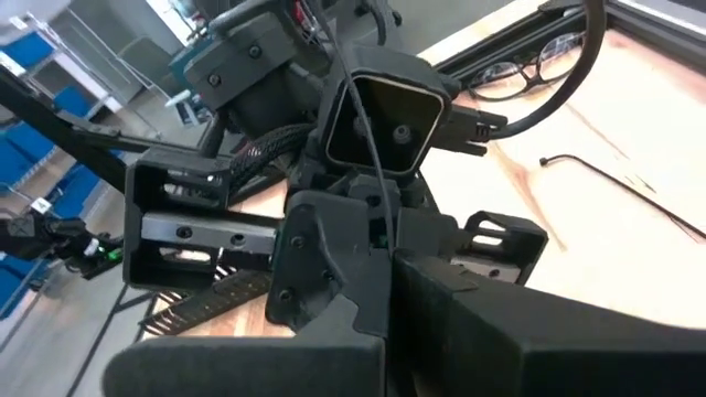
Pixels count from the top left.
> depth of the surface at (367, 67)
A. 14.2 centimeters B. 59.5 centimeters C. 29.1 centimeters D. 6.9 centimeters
A.
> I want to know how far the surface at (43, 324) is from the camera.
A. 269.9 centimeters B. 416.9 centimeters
A.
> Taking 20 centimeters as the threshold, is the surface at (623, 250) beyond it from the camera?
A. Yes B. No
A.
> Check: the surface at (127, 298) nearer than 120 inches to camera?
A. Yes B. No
A.
